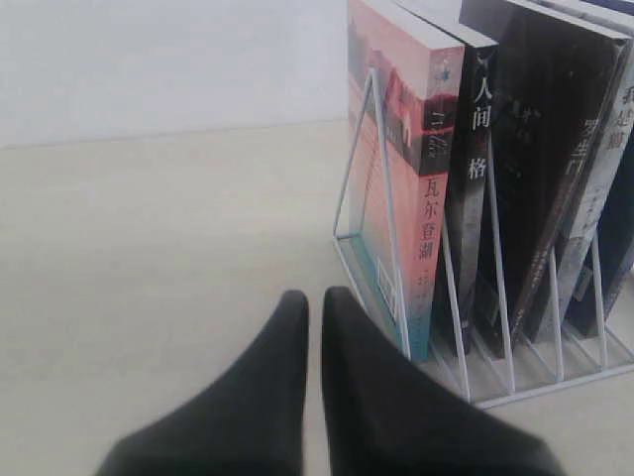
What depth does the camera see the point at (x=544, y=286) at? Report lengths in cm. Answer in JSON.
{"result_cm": 31.9}

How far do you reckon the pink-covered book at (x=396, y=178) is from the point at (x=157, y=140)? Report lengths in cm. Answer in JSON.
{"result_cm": 44.4}

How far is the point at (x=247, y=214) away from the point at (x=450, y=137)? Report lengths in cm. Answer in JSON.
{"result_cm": 28.5}

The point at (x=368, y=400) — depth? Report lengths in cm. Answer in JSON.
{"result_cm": 6.9}

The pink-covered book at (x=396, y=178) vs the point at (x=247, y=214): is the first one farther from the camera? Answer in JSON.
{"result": false}

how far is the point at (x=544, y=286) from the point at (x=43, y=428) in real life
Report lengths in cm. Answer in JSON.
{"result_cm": 33.4}

